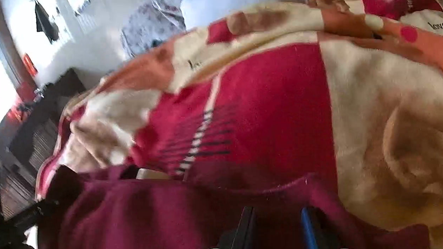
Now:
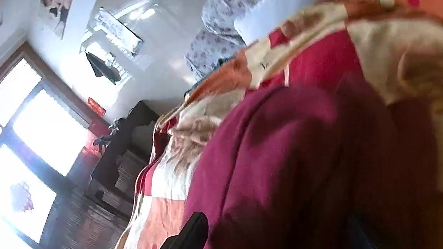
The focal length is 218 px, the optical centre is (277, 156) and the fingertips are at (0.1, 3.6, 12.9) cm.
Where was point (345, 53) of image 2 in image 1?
[310, 81]
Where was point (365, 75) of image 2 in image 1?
[336, 129]
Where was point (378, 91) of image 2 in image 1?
[352, 166]
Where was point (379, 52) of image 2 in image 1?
[362, 96]
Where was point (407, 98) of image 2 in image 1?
[394, 190]
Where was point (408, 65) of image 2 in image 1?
[400, 131]
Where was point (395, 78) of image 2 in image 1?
[380, 149]
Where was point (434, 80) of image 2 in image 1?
[433, 166]
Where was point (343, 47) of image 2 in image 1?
[308, 70]
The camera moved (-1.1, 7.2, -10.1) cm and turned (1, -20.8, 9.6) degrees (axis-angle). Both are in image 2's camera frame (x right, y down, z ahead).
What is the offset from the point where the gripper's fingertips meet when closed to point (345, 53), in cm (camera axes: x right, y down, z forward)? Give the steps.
Same point in image 1: (310, 81)
Lens distortion: too large to triangulate
Depth ~ 27.3 cm
Right of the camera ~ 9.7 cm
Down from the camera ~ -14.5 cm
From the fingertips = (right, down, depth) - fingertips = (9.7, -14.5, 27.3) - (0.1, 3.6, 12.9) = (9.6, -18.1, 14.4) cm
Between the fingers? no
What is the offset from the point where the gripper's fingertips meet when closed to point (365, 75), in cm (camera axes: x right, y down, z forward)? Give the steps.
Same point in image 1: (336, 129)
Lens distortion: too large to triangulate
Depth ~ 24.6 cm
Right of the camera ~ 11.2 cm
Down from the camera ~ -10.2 cm
From the fingertips = (right, down, depth) - fingertips = (11.2, -10.2, 24.6) - (0.1, 3.6, 12.9) = (11.1, -13.8, 11.7) cm
Between the fingers? no
